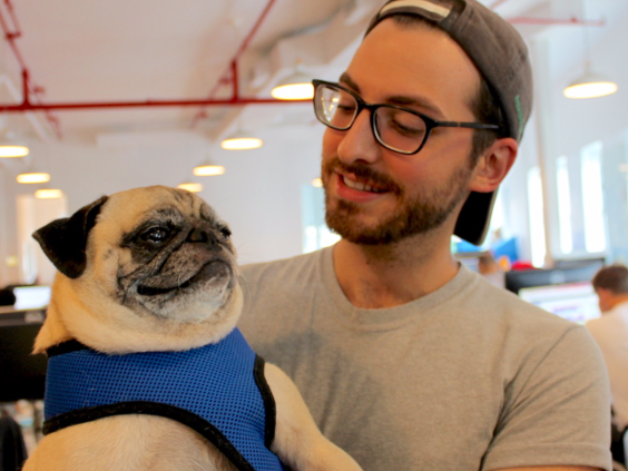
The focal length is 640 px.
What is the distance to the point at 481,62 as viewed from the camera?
1.37 metres

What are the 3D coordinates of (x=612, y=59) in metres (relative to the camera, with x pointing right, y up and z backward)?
(4.97, 2.92, -10.69)

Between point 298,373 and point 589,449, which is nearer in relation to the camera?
point 589,449

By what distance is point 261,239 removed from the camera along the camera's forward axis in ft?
51.9

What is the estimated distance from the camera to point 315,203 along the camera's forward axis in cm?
1706

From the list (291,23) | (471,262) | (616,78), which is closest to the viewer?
(471,262)

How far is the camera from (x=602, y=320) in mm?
4016

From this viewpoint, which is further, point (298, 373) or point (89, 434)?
point (298, 373)

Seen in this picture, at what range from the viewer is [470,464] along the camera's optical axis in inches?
47.9

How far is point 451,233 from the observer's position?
1561 millimetres

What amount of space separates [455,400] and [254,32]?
796cm

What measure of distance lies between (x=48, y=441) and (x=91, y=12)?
7609 millimetres

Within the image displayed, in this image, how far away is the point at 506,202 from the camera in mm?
16043

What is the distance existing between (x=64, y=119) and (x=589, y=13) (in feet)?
34.2

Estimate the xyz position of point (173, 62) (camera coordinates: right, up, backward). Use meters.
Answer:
(-2.24, 2.75, -10.15)

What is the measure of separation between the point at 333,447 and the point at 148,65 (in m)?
9.85

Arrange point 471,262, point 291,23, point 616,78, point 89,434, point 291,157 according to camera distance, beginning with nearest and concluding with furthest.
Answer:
point 89,434 → point 471,262 → point 291,23 → point 616,78 → point 291,157

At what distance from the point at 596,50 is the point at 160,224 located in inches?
455

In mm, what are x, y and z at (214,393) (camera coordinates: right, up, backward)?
(-177, -280, -1133)

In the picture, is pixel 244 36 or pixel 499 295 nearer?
pixel 499 295

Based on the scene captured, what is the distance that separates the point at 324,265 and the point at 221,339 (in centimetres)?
37

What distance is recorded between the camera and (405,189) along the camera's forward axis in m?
1.35

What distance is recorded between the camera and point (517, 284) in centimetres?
459
